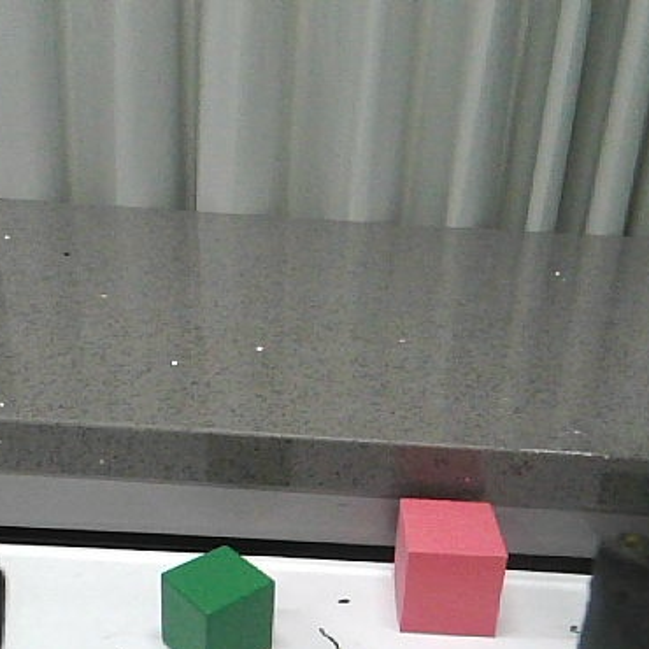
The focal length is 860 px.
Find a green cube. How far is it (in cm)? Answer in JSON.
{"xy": [218, 600], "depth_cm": 47.6}
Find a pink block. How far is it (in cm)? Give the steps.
Position in the image: (453, 556)
Edges: (445, 634), (455, 502)
Size in pixels = sqrt((455 - 445)**2 + (634 - 502)**2) = 132 px
Real size ~ 8.1 cm
Depth = focal length * real size / size in pixels = 860 * 8.1 / 132 = 52.8 cm
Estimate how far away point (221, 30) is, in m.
1.064
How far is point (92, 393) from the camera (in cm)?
60.8
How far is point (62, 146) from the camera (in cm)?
113.9
